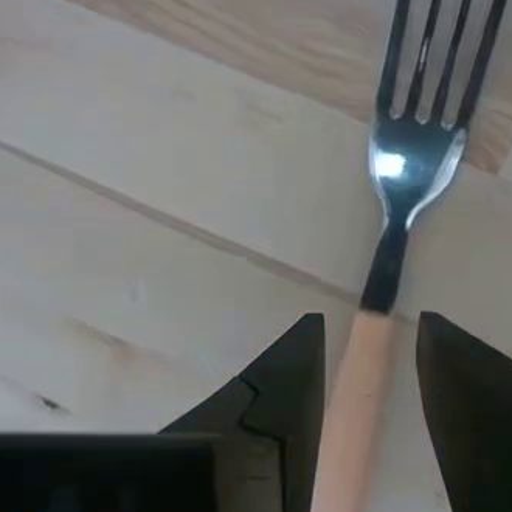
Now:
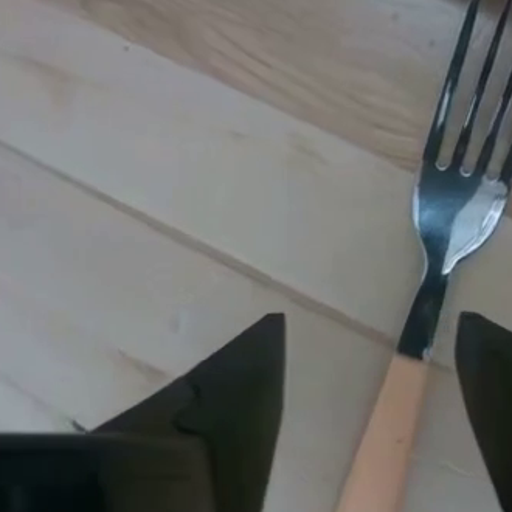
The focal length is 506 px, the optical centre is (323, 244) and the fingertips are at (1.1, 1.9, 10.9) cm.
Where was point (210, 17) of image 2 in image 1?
out of view
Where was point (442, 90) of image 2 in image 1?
[391, 32]
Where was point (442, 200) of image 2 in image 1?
[399, 150]
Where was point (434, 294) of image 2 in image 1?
[396, 246]
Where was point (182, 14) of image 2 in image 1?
out of view
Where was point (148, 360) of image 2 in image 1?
[108, 330]
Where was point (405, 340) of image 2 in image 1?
[368, 295]
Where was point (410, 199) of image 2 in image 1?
[366, 151]
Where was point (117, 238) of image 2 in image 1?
[68, 210]
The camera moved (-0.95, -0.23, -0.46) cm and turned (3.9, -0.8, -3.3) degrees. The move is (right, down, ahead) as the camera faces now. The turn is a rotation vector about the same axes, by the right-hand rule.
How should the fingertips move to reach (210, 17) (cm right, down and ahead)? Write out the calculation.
In image 1: out of view, so can't triangulate
Depth by eye ≈ 13.6 cm
Right of the camera = (x − centre x) × depth ÷ focal length = (210 − 323) × 13.6 ÷ 506 = -3.0 cm
Down from the camera = (y − centre y) × depth ÷ focal length = (17 − 244) × 13.6 ÷ 506 = -6.1 cm
From the fingertips = (right, down, depth) − fingertips = (-3.0, -6.1, 13.6) − (1.1, 1.9, 10.9) = (-4.1, -8.0, 2.7) cm
Would the fingertips close on that exact spot? no
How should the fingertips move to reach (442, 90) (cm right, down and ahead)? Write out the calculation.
In image 1: (391, 32)
Lens distortion: small
Corrected for the turn = (391, 32) rotated by (-3.9, 0.8, 3.3) degrees = (407, 75)
Shift in x = 407 − 442 = -35 px
Pixels from centre = 407 − 323 = 84 px
Depth = (focal length × move right − pixels from centre × move ahead) ÷ shift = (506 × (-0.95) − 84 × (-0.46)) ÷ (-35) = (-480.7 − (-38.64)) ÷ (-35) = -442.06 ÷ (-35) = 12.6 cm
Right of the camera = (x − centre x) × depth ÷ focal length = (442 − 323) × 12.6 ÷ 506 = 3.0 cm
Down from the camera = (y − centre y) × depth ÷ focal length = (90 − 244) × 12.6 ÷ 506 = -3.8 cm
From the fingertips = (right, down, depth) − fingertips = (3.0, -3.8, 12.6) − (1.1, 1.9, 10.9) = (1.9, -5.7, 1.7) cm
Would the fingertips close on that exact spot? no
